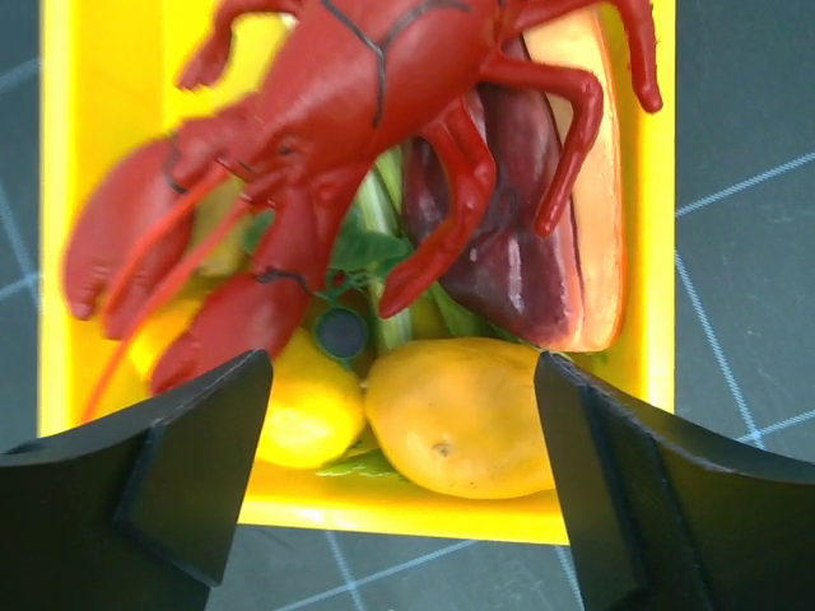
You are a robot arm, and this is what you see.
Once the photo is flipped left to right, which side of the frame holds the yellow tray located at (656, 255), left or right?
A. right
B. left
B. left

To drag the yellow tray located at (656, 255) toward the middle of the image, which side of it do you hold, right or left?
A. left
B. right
A. left

